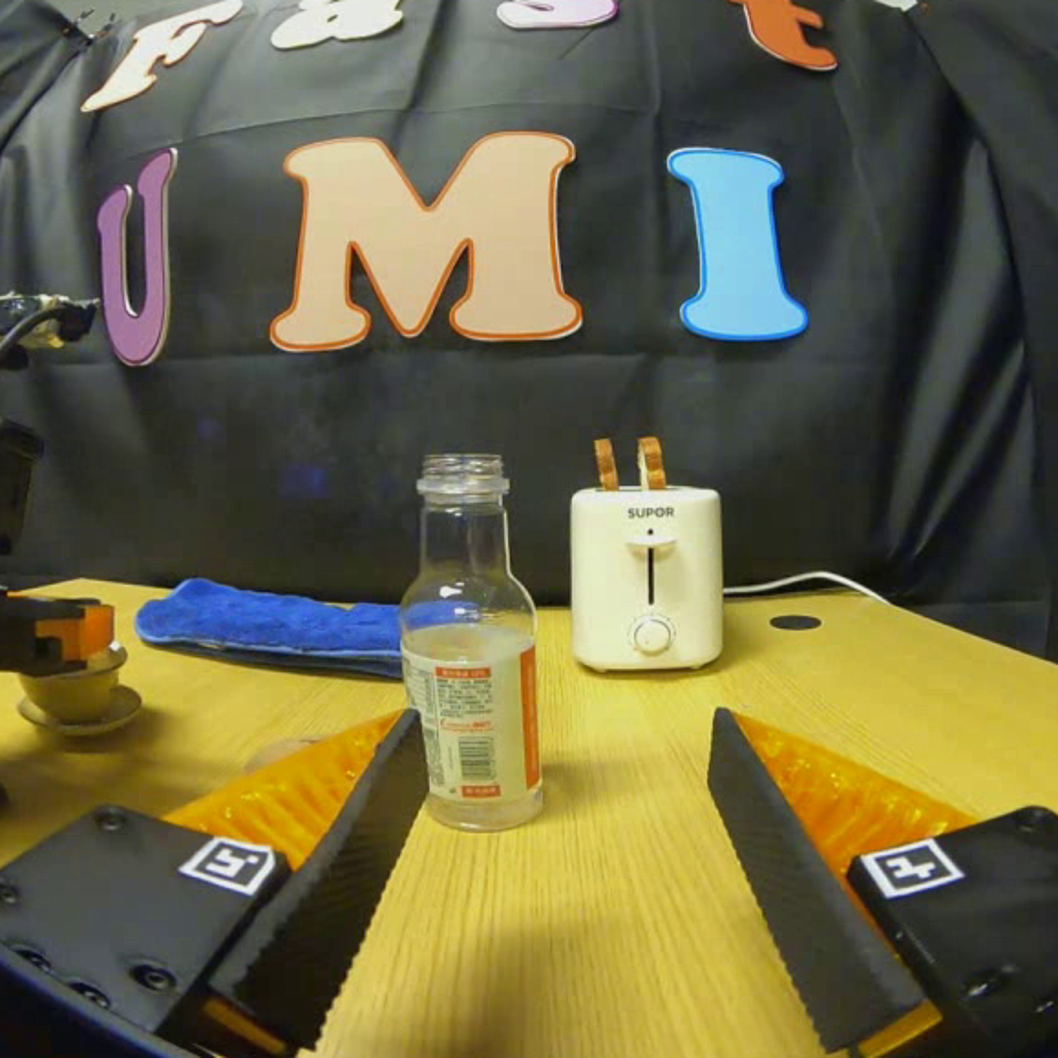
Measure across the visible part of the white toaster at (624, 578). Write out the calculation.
True size ~ 12.3 cm
Edges: (571, 578), (720, 578)
Size in the image = 720 - 571 = 149 px
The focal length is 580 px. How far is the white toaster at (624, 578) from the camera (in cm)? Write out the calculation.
Distance from the camera = focal length * true size / size in the image = 580 * 12.3 / 149 = 47.9 cm
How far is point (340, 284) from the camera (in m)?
0.644
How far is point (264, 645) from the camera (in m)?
0.433
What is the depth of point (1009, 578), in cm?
66.7
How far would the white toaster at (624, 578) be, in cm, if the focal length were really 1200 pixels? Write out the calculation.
Distance from the camera = focal length * true size / size in the image = 1200 * 12.3 / 149 = 99.1 cm
